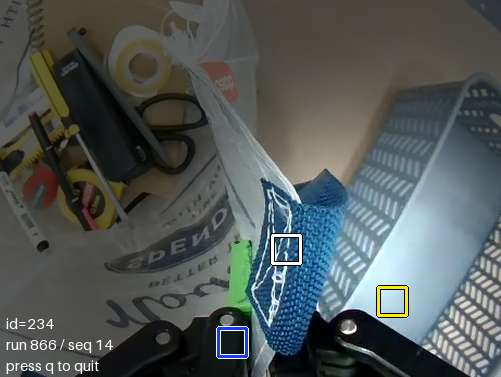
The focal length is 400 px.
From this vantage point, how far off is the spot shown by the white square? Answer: 3.2 inches.
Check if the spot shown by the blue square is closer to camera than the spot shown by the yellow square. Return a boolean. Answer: True
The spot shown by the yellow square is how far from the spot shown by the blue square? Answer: 10.9 inches.
